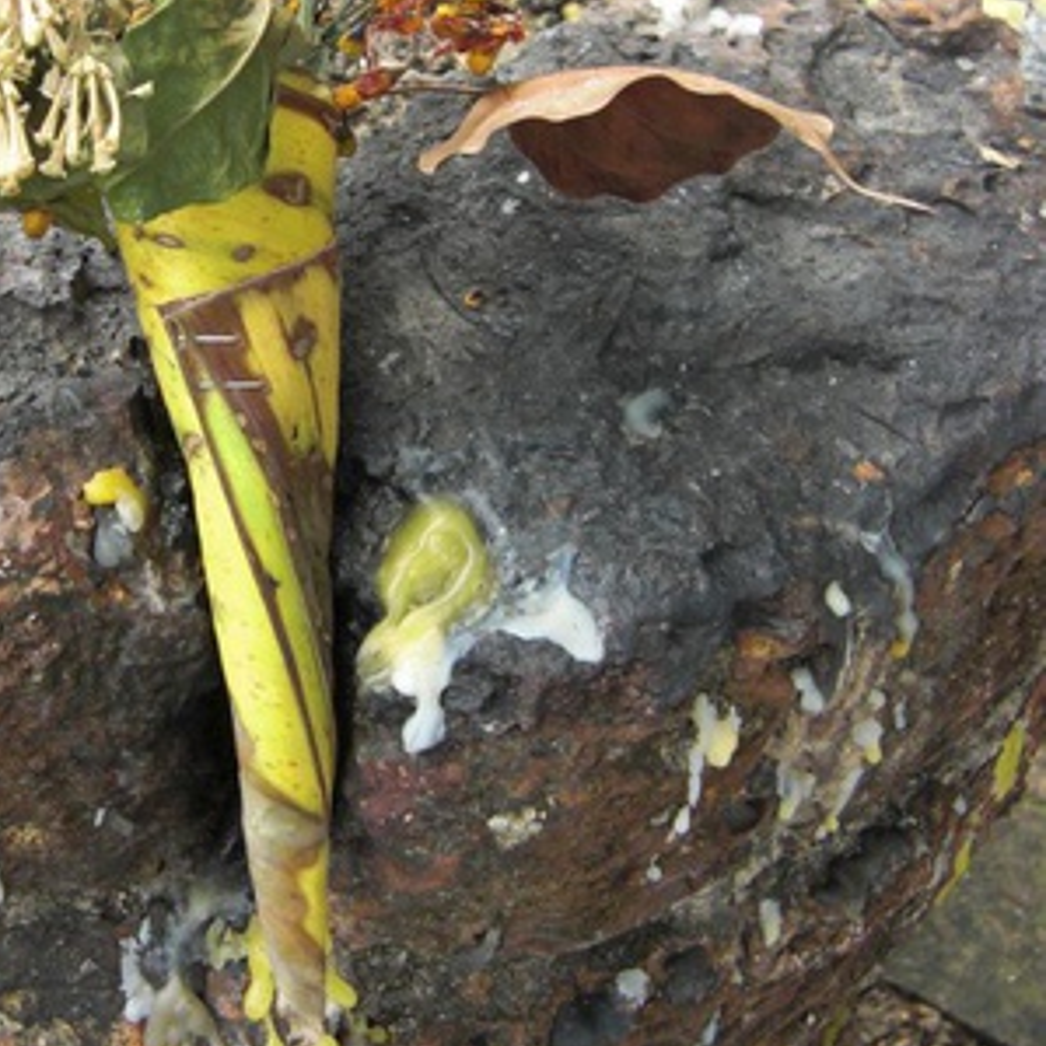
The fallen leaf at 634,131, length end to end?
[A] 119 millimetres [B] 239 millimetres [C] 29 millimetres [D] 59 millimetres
[A] 119 millimetres
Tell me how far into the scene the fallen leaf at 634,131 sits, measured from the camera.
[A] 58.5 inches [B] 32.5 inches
[B] 32.5 inches
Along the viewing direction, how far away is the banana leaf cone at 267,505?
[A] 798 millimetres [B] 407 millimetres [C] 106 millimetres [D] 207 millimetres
[A] 798 millimetres
